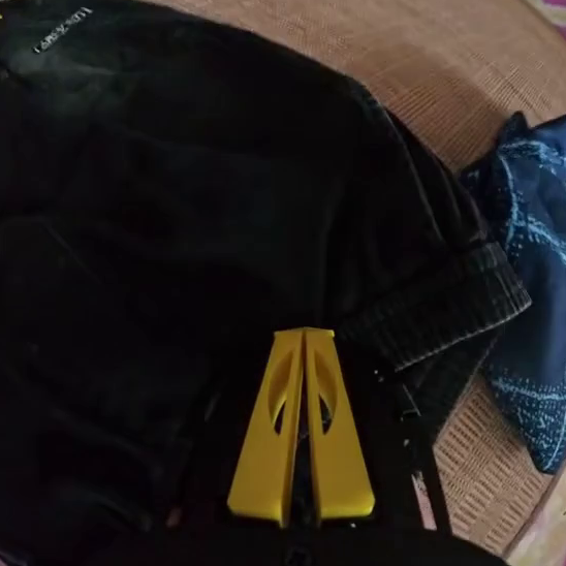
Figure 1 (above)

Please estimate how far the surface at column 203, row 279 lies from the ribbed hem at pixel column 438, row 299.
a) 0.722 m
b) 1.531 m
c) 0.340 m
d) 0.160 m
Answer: d
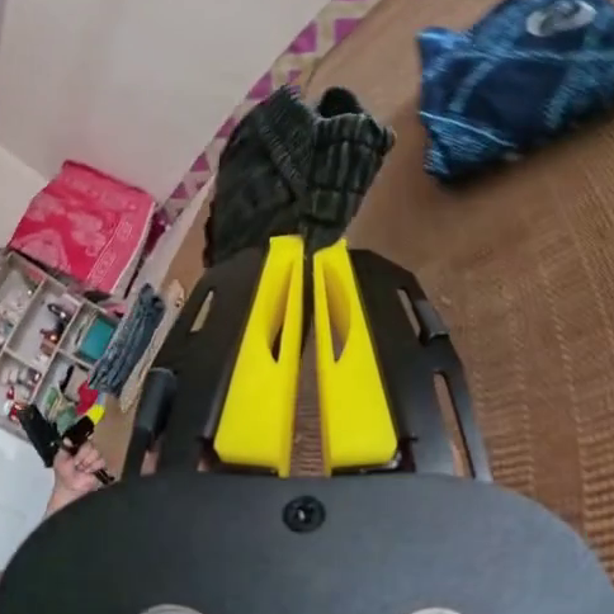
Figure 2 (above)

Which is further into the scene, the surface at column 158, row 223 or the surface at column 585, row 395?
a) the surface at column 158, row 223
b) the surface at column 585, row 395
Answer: a
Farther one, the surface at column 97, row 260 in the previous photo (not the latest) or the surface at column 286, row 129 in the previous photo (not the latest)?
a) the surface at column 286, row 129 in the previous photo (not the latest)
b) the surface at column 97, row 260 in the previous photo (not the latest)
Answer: a
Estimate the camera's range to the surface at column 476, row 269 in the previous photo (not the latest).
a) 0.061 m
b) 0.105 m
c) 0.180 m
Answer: c
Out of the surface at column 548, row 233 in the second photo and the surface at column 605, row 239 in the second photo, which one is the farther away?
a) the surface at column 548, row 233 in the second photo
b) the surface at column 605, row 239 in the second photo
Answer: a
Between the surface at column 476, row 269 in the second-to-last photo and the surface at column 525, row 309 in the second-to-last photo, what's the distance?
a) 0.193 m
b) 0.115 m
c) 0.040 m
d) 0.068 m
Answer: d
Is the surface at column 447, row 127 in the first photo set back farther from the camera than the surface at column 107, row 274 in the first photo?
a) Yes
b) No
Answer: a
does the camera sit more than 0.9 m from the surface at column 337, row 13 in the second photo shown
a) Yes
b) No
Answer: a
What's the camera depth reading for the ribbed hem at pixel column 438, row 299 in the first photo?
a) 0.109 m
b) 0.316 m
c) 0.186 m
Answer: c
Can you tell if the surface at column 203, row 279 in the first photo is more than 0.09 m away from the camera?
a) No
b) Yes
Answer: b
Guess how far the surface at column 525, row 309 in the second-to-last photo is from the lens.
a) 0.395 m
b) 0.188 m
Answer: b
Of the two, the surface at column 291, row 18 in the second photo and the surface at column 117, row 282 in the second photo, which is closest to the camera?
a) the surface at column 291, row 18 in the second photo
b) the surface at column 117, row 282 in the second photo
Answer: a
